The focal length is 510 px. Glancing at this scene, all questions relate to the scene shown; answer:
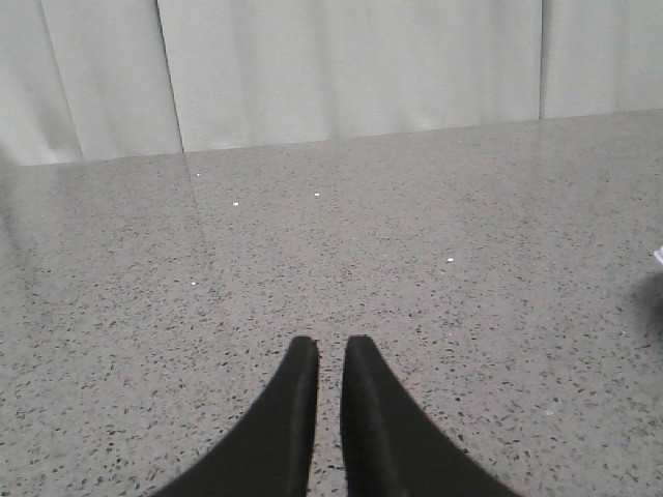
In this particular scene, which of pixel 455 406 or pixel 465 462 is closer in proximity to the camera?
pixel 465 462

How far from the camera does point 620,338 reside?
24.5cm

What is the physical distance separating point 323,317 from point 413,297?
5.3 cm

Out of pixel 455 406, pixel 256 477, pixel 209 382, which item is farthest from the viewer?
pixel 209 382

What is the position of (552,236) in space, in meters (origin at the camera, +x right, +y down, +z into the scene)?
(0.148, 0.006, 0.345)

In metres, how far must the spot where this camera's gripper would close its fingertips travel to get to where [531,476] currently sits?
0.111

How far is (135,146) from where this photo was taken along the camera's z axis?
0.621 m

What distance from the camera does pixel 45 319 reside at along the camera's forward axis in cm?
30.2

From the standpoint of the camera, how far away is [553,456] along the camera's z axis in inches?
7.43

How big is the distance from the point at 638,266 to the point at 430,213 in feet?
0.471

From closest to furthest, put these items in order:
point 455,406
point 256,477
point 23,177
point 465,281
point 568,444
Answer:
point 256,477
point 568,444
point 455,406
point 465,281
point 23,177

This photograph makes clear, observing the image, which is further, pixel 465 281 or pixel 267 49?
pixel 267 49

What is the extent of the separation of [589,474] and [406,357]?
88 millimetres

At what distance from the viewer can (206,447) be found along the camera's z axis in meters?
0.205

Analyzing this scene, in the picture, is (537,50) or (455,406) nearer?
(455,406)

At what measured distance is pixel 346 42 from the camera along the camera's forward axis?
606 mm

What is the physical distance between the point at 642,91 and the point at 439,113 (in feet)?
0.834

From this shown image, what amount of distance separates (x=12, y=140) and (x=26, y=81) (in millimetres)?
78

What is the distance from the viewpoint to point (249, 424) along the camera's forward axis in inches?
3.02

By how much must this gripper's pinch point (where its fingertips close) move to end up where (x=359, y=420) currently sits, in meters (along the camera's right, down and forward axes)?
(0.005, -0.001, -0.030)

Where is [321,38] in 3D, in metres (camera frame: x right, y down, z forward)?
(-0.012, -0.219, 0.593)

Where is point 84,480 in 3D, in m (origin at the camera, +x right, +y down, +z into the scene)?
(-0.094, 0.096, 0.195)

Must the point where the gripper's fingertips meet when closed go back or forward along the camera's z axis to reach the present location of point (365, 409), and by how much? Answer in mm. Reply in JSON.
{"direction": "back", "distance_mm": 33}

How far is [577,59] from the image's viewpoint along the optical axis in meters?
0.608

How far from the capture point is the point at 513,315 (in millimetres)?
269

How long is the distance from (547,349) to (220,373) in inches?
6.12

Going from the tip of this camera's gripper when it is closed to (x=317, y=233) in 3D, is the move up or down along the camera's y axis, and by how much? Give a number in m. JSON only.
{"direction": "up", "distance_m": 0.029}
